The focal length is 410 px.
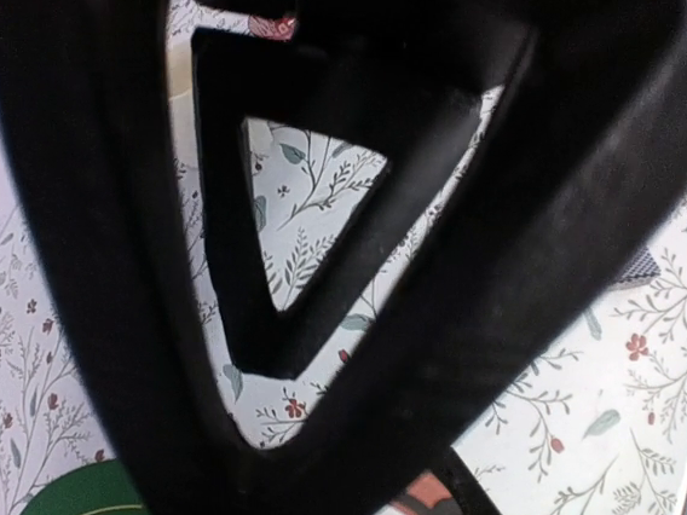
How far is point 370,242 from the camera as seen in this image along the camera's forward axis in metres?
0.089

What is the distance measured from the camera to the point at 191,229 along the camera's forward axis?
12.83 inches

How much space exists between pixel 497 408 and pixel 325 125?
210 millimetres

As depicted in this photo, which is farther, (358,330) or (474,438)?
(358,330)

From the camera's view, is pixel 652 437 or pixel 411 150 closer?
pixel 411 150

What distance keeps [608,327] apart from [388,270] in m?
0.157

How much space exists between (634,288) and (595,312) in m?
0.038

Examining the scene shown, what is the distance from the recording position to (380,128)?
0.087 metres

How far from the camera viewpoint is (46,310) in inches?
12.77

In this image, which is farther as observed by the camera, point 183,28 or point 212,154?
point 183,28

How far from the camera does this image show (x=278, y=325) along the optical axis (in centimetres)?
8.7

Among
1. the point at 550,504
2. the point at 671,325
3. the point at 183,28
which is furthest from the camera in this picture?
the point at 183,28

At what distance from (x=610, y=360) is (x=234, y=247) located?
24.9 cm

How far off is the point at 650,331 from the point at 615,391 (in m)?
0.050

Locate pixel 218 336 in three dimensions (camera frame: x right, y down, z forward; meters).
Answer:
(-0.089, 0.056, 0.280)

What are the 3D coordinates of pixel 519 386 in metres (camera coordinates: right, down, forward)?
(0.108, 0.079, 0.230)

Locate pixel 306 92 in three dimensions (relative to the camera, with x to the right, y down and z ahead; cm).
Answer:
(-0.8, -3.6, 8.4)

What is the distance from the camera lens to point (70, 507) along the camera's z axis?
0.238 metres

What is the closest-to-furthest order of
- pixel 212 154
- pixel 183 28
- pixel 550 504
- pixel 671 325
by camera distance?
pixel 212 154 → pixel 550 504 → pixel 671 325 → pixel 183 28

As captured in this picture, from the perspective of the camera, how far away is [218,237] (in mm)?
84

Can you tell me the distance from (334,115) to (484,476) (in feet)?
0.725

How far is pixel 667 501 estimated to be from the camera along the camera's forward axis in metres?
0.174

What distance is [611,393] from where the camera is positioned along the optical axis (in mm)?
214
